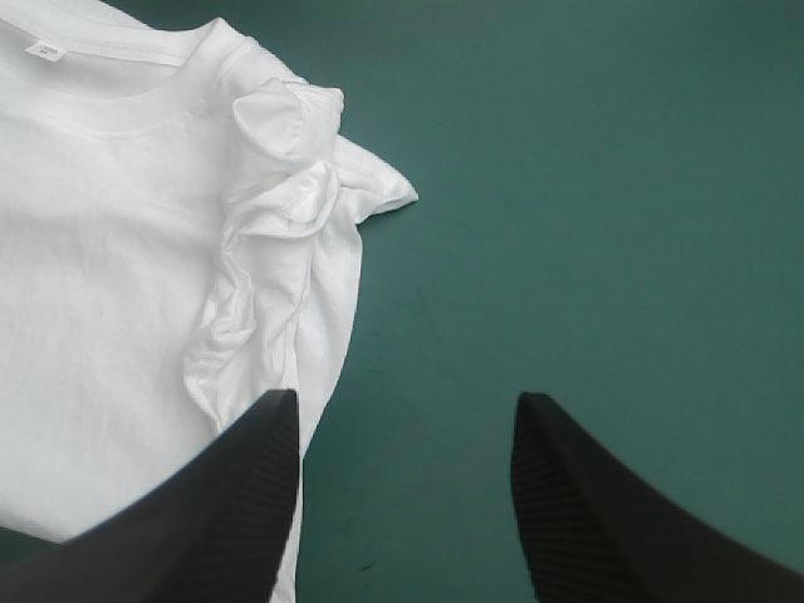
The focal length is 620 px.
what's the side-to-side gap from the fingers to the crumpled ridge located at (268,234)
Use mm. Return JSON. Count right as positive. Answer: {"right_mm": -70}
